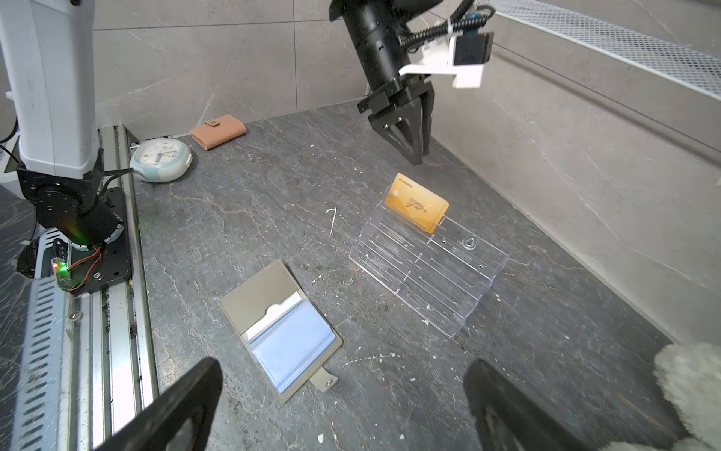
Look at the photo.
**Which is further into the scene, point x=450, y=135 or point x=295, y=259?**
Farther: point x=450, y=135

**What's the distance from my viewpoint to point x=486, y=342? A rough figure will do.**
385mm, roughly.

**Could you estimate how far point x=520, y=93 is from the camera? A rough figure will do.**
Approximately 514mm.

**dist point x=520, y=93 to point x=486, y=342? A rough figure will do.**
Straight line: 459mm.

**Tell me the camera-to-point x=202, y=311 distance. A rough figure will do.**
The depth is 366mm.

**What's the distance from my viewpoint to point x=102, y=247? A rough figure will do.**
Maybe 392mm.

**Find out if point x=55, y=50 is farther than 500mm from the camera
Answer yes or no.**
No

